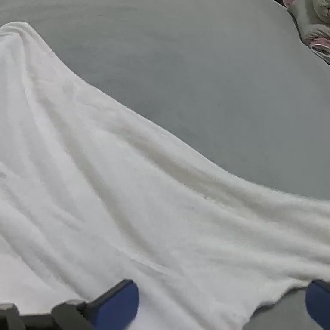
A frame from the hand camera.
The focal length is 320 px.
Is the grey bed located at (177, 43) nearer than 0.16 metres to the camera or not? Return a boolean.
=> false
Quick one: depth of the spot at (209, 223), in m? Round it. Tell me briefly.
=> Close to 0.19 metres.
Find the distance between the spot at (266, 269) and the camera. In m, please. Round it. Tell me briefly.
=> Maybe 0.18 metres.
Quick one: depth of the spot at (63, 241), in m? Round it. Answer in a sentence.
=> I'd estimate 0.15 metres.
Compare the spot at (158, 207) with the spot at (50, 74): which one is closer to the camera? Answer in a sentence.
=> The spot at (158, 207) is closest.
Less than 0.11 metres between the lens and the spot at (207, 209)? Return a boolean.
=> false
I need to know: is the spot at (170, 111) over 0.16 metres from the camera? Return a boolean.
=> true
